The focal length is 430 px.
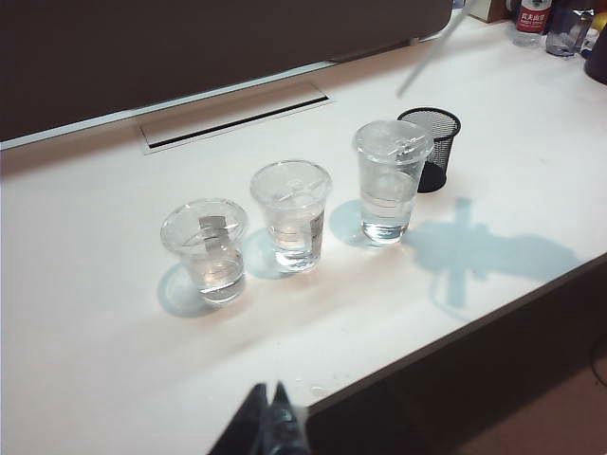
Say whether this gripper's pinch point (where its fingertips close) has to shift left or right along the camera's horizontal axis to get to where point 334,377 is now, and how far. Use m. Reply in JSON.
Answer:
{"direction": "right", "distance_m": 0.033}

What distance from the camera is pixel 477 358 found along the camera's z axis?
125.3 cm

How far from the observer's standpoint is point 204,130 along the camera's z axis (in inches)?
33.19

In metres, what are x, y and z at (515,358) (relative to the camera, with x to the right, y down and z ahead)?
(0.588, 0.376, 1.248)

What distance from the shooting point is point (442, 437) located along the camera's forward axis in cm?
110.3

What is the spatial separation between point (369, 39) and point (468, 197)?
550 millimetres

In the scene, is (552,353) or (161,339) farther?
(552,353)

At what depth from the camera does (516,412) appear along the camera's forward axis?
1.139 metres

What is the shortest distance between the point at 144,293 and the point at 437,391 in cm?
92.0

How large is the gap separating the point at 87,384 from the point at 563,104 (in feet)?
3.056

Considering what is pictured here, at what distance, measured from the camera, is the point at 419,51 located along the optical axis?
1.072 m

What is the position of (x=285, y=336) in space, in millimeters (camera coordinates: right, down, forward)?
(-31, 126, 499)

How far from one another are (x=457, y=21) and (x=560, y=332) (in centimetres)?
95.0

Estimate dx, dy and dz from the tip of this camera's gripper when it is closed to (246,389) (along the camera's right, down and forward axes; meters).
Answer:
(-0.060, 0.132, 0.361)

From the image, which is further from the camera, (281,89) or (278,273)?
(281,89)

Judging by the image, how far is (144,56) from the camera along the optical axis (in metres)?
0.818

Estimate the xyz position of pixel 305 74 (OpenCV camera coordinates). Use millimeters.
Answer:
(-13, -361, 1008)

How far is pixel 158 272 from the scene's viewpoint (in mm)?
580

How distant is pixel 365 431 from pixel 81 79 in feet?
3.385

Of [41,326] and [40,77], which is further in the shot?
[40,77]

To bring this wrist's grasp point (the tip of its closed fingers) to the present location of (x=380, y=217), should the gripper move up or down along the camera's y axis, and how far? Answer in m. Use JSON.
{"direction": "up", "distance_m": 0.052}

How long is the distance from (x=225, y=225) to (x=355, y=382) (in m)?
0.223

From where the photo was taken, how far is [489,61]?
1.014 metres

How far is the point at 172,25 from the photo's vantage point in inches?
31.52

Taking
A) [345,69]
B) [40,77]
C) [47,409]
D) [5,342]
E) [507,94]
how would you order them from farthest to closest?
[345,69] → [507,94] → [40,77] → [5,342] → [47,409]

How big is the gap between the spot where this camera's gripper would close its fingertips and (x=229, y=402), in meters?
0.387

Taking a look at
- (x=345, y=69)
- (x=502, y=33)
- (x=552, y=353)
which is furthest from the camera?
(x=552, y=353)
